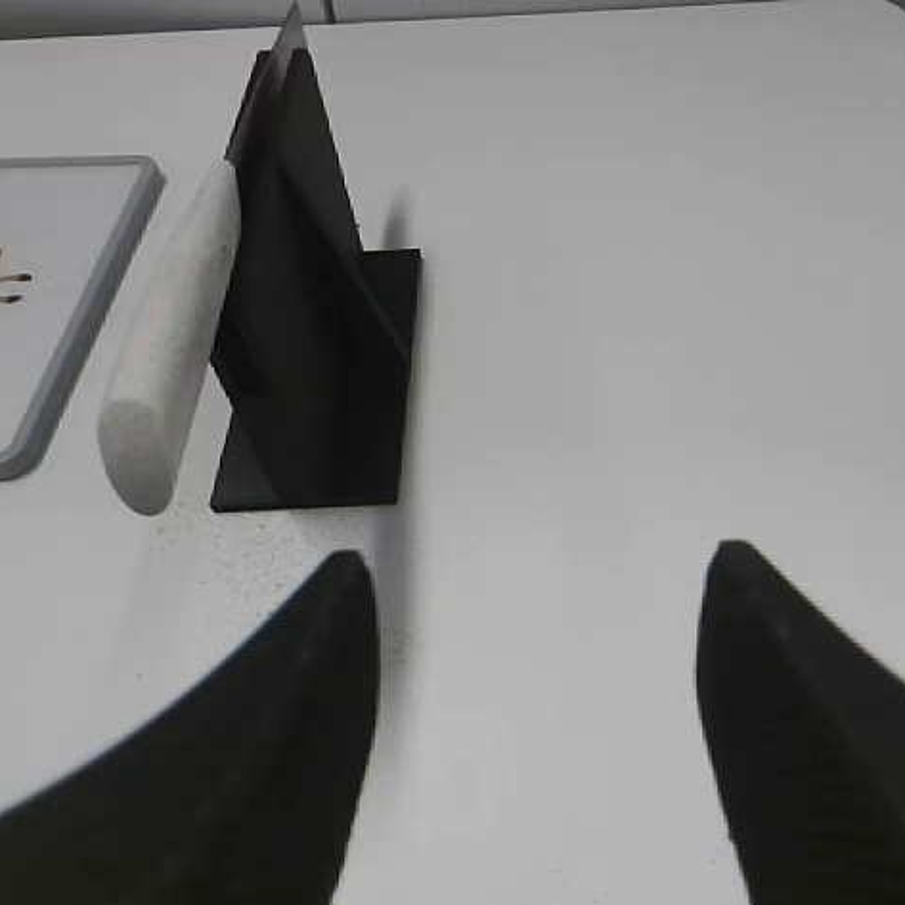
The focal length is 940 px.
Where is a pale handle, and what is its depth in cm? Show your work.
Position in the image: (167, 353)
Edge pixels: (134, 324), (212, 345)
Apparent size = √((212 - 134)² + (345 - 324)²) = 81 px
Physical size ≈ 2.3 cm
Distance = focal length × physical size / apparent size = 940 × 2.3 / 81 = 26.7 cm
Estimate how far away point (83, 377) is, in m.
0.45
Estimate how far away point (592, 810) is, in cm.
31.5
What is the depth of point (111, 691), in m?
0.35
